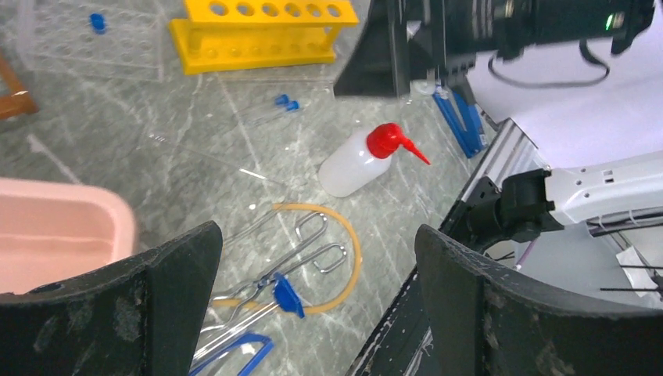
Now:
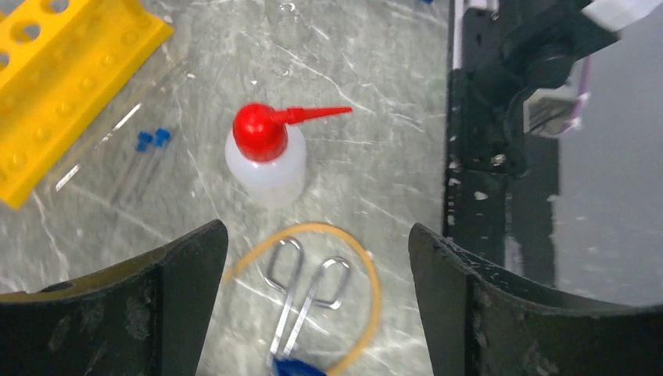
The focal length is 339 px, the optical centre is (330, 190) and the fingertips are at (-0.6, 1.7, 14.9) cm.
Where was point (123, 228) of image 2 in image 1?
[235, 133]
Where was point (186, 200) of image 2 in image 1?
[280, 148]
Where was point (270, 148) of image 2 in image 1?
[387, 149]
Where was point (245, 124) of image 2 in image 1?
[388, 129]
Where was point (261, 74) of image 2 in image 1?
[364, 120]
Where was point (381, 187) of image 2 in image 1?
[389, 229]
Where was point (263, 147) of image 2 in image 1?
[384, 147]
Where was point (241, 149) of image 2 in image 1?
[370, 139]
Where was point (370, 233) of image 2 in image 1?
[368, 248]
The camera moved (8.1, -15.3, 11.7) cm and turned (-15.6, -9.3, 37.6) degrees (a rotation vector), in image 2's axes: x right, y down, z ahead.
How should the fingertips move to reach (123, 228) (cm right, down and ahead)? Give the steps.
Match in image 1: (235, 133)
Lens distortion: small
With the camera's turn undone = (235, 133) rotated by (15.6, 9.3, -37.6) degrees = (240, 99)
Disparity in y = 99 - 228 = -129 px
Pixels from centre = 99 - 190 = -91 px
Depth = (focal length * move down - pixels from centre * move ahead) / disparity = (339 * (-15.3) - (-91) * 11.7) / (-129) = (-5186.7 - (-1064.7)) / (-129) = -4122 / (-129) = 32.0 cm
Right of the camera ≈ -19.8 cm
Down from the camera ≈ 3.6 cm
Offset = (right, down, depth) - fingertips = (-19.8, 3.6, 32.0) - (-0.6, 1.7, 14.9) = (-19.2, 1.9, 17.1) cm
Would closing now pinch that exact spot? no
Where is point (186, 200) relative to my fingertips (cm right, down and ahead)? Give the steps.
Match in image 1: (280, 148)
Lens distortion: small
With the camera's turn undone = (280, 148) rotated by (15.6, 9.3, -37.6) degrees = (284, 81)
Disparity in y = 81 - 200 = -119 px
Pixels from centre = 81 - 190 = -109 px
Depth = (focal length * move down - pixels from centre * move ahead) / disparity = (339 * (-15.3) - (-109) * 11.7) / (-119) = (-5186.7 - (-1275.3)) / (-119) = -3911.4 / (-119) = 32.9 cm
Right of the camera ≈ -14.1 cm
Down from the camera ≈ 1.1 cm
Offset = (right, down, depth) - fingertips = (-14.1, 1.1, 32.9) - (-0.6, 1.7, 14.9) = (-13.5, -0.6, 18.0) cm
Would closing now pinch that exact spot? no
